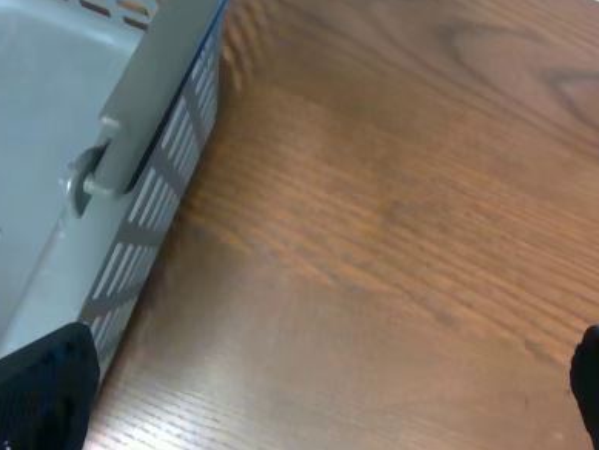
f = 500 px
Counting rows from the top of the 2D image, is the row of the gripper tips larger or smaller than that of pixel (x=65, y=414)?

The row number is smaller for the gripper tips.

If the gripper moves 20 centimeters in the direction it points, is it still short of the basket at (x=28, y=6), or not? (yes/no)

Yes

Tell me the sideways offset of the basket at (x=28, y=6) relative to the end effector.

Just about 9.8 inches to the left.

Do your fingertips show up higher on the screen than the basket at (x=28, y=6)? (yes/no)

No.

